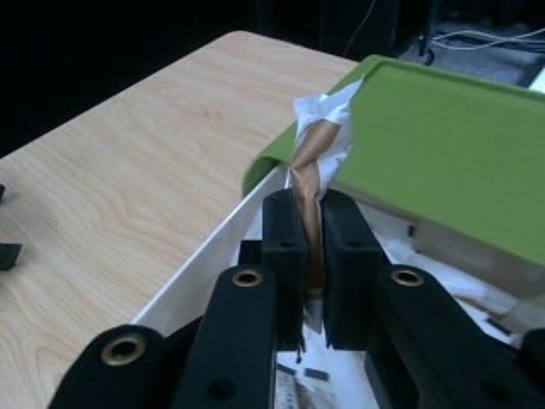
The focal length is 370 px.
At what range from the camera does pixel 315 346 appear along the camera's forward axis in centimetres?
14.9

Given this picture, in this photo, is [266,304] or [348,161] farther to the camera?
[348,161]

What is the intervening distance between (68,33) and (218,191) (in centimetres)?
80.6

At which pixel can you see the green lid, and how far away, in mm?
(477, 154), 178 mm

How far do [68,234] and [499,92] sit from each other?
1.131 feet

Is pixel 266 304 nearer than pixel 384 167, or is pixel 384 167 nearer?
pixel 266 304

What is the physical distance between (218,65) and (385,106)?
37.1 centimetres

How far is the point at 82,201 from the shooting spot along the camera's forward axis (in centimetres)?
35.3

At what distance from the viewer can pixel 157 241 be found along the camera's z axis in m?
0.314

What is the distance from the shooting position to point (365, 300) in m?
0.080

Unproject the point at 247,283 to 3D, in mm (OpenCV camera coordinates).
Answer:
(-5, 15, 72)

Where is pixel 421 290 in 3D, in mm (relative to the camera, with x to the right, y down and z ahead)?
(28, 16, 69)

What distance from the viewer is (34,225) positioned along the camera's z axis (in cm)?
33.7

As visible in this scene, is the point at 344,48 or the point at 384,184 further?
the point at 344,48

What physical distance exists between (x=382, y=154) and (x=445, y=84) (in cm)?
8.0

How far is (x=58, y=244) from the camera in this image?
319mm

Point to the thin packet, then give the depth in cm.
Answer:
[309,176], 9.6 cm

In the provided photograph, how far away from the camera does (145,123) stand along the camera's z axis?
1.436ft

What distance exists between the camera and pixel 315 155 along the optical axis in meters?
0.096
